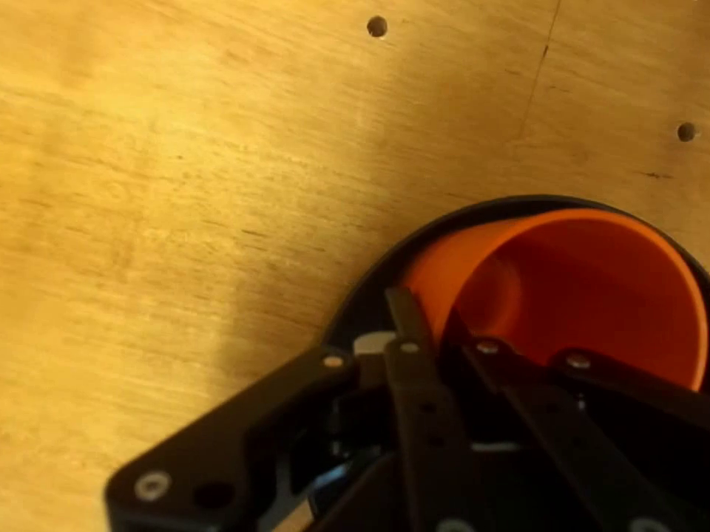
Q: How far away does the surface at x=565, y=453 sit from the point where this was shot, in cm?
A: ~8.7 centimetres.
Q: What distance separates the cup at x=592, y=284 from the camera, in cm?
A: ~21.0 centimetres.
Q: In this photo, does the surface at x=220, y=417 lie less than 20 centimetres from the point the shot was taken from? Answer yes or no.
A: Yes.
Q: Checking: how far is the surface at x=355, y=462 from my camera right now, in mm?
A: ~124 millimetres.
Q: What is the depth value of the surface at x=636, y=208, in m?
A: ~0.274 metres.
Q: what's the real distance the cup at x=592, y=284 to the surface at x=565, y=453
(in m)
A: ~0.137 metres.
